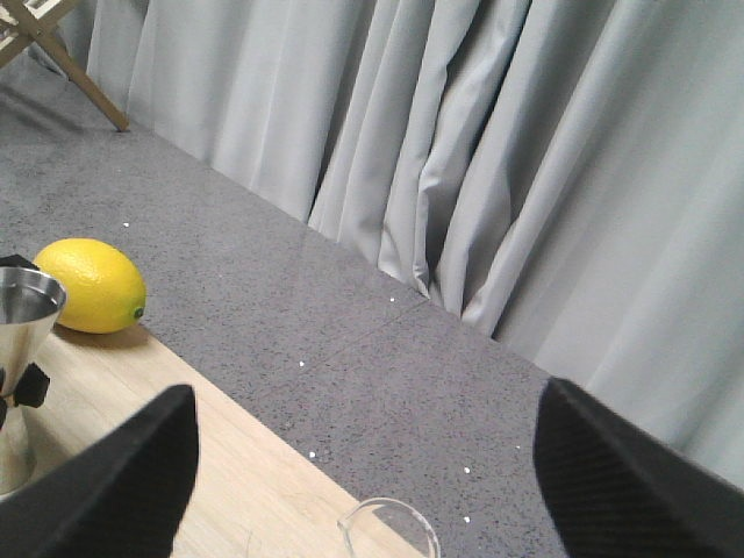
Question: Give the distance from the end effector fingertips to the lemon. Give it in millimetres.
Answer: 339 millimetres

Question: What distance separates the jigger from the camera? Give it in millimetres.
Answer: 283 millimetres

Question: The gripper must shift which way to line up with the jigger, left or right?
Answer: Left

